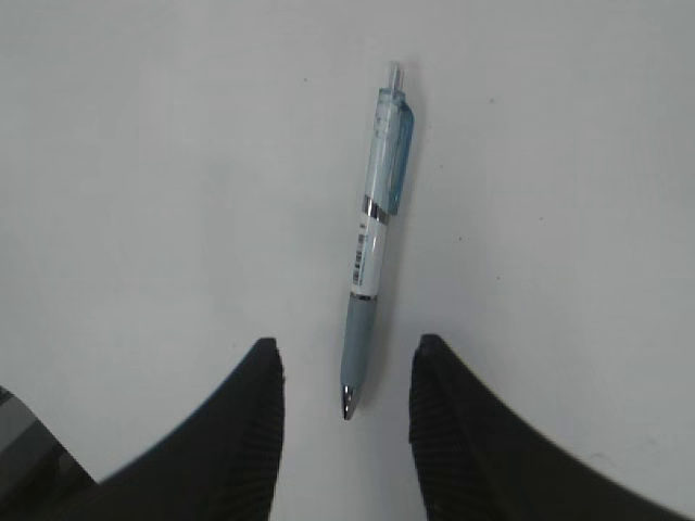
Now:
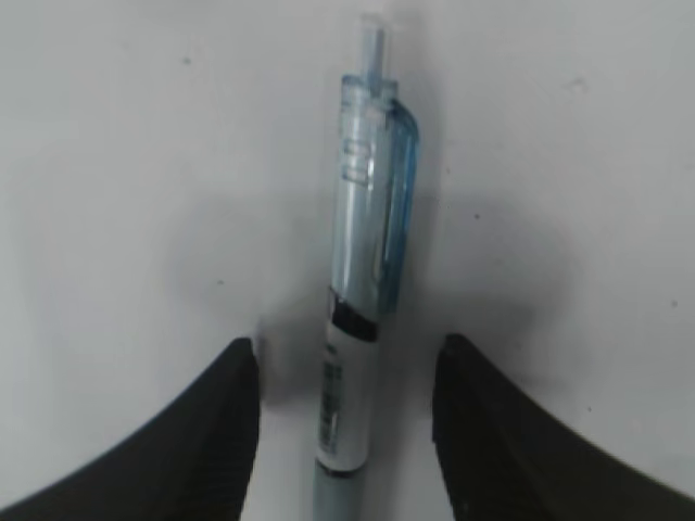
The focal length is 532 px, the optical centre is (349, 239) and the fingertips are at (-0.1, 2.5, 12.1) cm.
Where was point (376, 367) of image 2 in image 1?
[385, 240]
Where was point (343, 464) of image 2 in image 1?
[365, 291]
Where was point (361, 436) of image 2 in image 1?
[375, 277]
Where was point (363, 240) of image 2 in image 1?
[383, 167]
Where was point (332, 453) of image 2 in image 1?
[360, 285]
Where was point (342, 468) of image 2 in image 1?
[365, 293]
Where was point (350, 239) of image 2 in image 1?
[377, 165]
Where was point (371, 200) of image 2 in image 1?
[389, 147]
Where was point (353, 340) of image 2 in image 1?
[374, 220]
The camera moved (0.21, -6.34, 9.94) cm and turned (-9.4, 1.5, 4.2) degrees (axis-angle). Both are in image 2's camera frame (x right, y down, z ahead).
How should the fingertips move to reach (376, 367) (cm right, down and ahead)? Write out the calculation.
Match in image 1: (385, 240)
Lens distortion: small
With the camera's turn undone = (385, 240) rotated by (9.4, -1.5, -4.2) degrees = (368, 150)
Parallax in y = 150 - 367 = -217 px
Pixels from centre = 150 - 239 = -89 px
Depth = (focal length * move down - pixels from centre * move ahead) / parallax = (532 * (-6.34) - (-89) * 9.94) / (-217) = (-3372.88 - (-884.66)) / (-217) = -2488.22 / (-217) = 11.5 cm
Right of the camera = (x - centre x) * depth / focal length = (376 - 349) * 11.5 / 532 = 0.6 cm
Down from the camera = (y - centre y) * depth / focal length = (367 - 239) * 11.5 / 532 = 2.8 cm
From the fingertips = (right, down, depth) - fingertips = (0.6, 2.8, 11.5) - (-0.1, 2.5, 12.1) = (0.7, 0.3, -0.6) cm
Is that point where the fingertips would close? yes
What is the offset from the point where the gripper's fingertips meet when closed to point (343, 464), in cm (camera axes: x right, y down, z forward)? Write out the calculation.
Match in image 1: (365, 291)
Lens distortion: small
With the camera's turn undone = (365, 291) rotated by (9.4, -1.5, -4.2) degrees = (352, 203)
Parallax in y = 203 - 464 = -261 px
Pixels from centre = 203 - 239 = -36 px
Depth = (focal length * move down - pixels from centre * move ahead) / parallax = (532 * (-6.34) - (-36) * 9.94) / (-261) = (-3372.88 - (-357.84)) / (-261) = -3015.04 / (-261) = 11.6 cm
Right of the camera = (x - centre x) * depth / focal length = (343 - 349) * 11.6 / 532 = -0.1 cm
Down from the camera = (y - centre y) * depth / focal length = (464 - 239) * 11.6 / 532 = 4.9 cm
From the fingertips = (right, down, depth) - fingertips = (-0.1, 4.9, 11.6) - (-0.1, 2.5, 12.1) = (0.0, 2.4, -0.5) cm
Is that point where the fingertips would close? no
